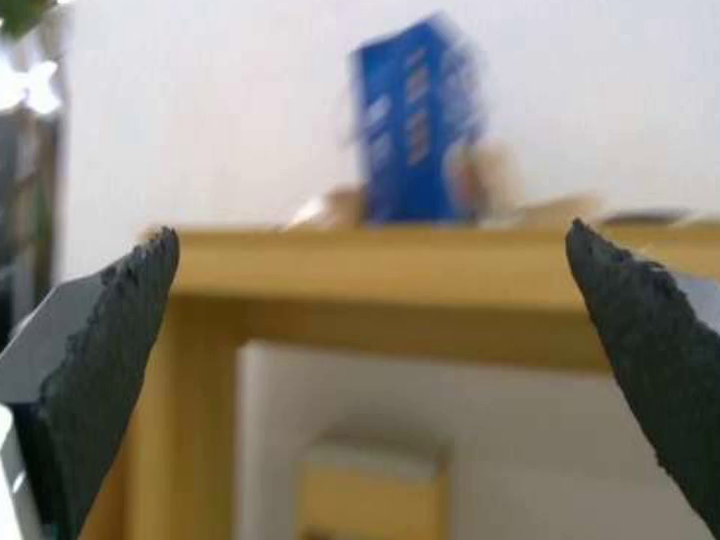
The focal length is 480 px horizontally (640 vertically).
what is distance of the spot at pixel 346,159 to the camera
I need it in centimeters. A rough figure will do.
143 centimeters or so.
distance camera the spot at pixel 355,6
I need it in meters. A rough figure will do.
The spot at pixel 355,6 sits about 1.44 meters away.
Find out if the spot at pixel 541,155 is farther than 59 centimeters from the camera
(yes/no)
yes
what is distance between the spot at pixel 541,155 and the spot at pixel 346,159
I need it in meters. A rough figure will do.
Estimated: 0.54 meters.
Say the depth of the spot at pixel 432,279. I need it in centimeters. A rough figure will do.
Looks like 91 centimeters.
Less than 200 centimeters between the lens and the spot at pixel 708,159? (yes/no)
yes
